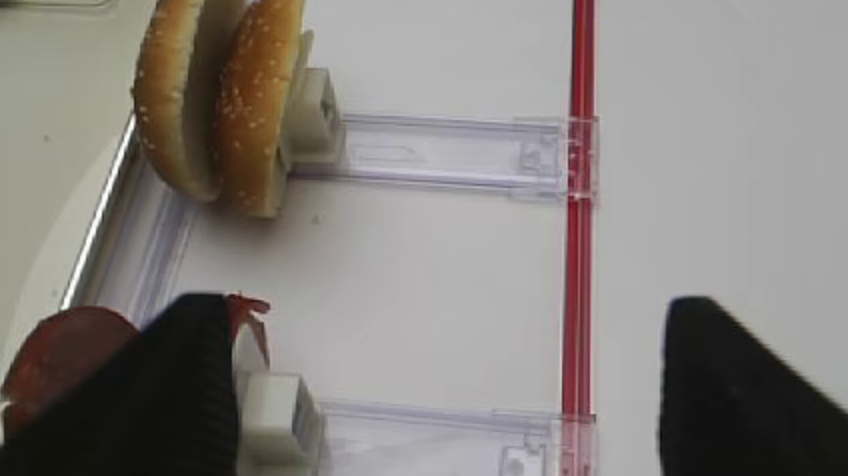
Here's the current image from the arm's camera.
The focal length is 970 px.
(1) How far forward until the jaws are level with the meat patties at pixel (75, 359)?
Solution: 160 millimetres.
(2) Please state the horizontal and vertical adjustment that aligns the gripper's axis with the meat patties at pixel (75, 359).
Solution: 117 millimetres to the left, 116 millimetres down.
